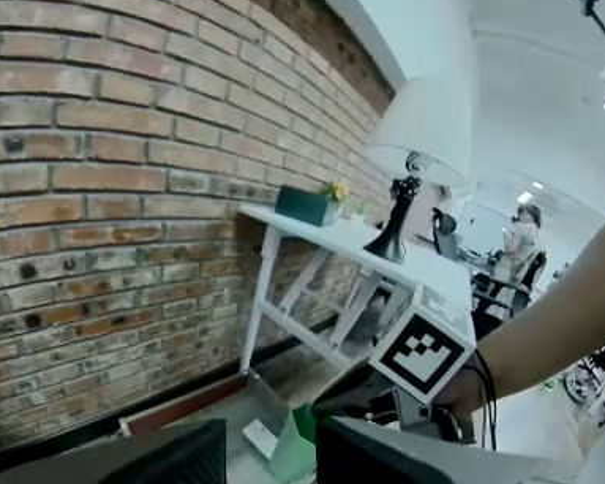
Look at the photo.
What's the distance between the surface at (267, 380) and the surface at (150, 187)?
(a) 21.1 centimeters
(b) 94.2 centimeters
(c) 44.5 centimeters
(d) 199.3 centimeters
b
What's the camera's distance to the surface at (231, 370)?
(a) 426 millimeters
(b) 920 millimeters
b
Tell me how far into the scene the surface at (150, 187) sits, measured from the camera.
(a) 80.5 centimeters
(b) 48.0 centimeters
b
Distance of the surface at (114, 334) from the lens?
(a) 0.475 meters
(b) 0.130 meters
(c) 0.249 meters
a
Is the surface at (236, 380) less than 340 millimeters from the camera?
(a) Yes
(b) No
b
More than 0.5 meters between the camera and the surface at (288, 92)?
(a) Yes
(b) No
a
